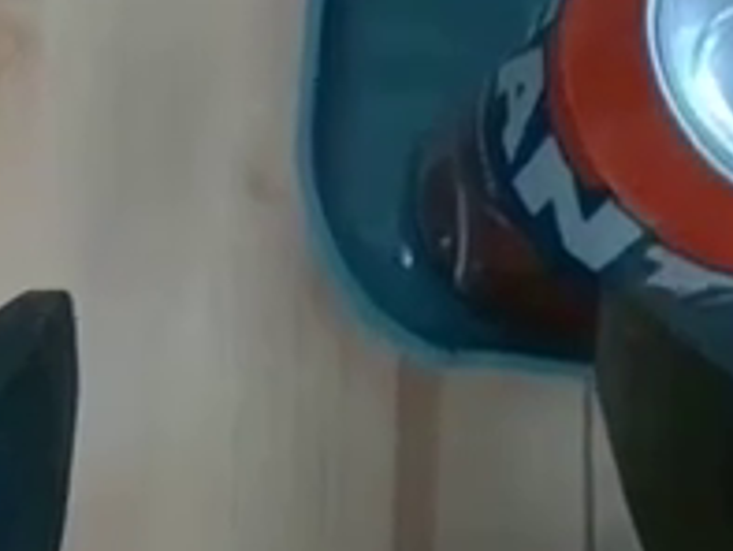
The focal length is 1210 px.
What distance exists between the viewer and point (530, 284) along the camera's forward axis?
0.229 m

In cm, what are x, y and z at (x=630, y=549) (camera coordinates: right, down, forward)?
(5.8, 6.0, 28.5)

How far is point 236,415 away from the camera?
272 mm

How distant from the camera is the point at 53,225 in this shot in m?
0.270

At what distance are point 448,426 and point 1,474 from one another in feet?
0.671

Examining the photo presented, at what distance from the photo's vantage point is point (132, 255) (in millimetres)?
272

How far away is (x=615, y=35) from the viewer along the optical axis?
173 mm

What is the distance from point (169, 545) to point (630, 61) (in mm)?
152

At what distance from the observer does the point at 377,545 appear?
27.4 cm

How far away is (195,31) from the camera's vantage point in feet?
0.926

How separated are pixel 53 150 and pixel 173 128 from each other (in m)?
0.028

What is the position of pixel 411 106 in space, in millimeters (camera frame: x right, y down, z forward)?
(10, -40, 285)

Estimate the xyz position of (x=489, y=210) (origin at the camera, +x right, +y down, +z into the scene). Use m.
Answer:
(0.022, -0.012, 0.226)

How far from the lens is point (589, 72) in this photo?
17.8 cm

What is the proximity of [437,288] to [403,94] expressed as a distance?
0.152 ft

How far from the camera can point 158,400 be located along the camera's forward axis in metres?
0.269
